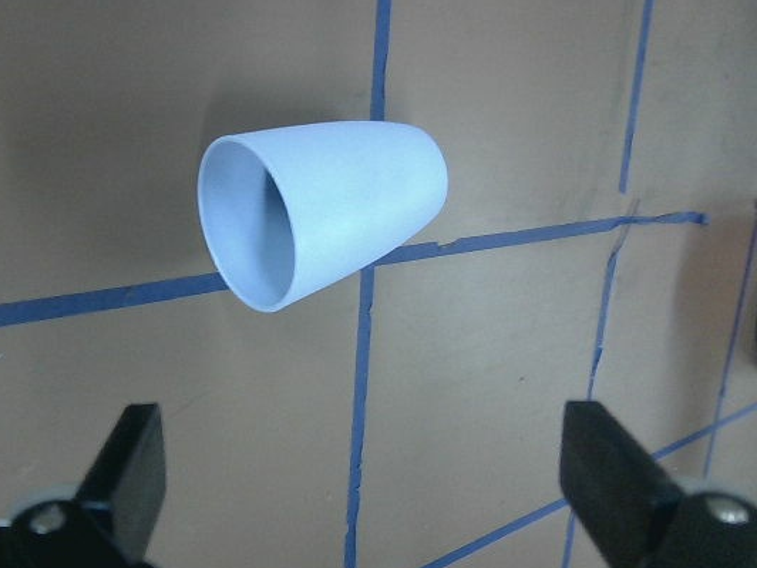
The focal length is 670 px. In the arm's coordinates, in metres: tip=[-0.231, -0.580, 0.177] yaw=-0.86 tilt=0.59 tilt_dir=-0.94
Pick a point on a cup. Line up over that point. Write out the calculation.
Cup: at (306, 202)
Spot straight below the gripper: (125, 261)
Offset right in the image ≈ 0.054 m
Offset up in the image ≈ 0.032 m
Image right, in the arm's axes = (cos(yaw), sin(yaw)) = (cos(-0.86), sin(-0.86)) = (0.652, -0.758)
Image up, in the arm's axes = (-sin(yaw), cos(yaw)) = (0.758, 0.652)
Move = offset right × image right + offset up × image up = 0.054 × (0.652, -0.758) + 0.032 × (0.758, 0.652) = (0.059, -0.020) m
Goal = tip + move = (-0.231, -0.580) + (0.059, -0.020) = (-0.172, -0.600) m
Length of the move = √(0.059² + (-0.020)²) = 0.062 m
Lined up before the move (within 0.02 m)? 0.062 ≥ 0.02, so no
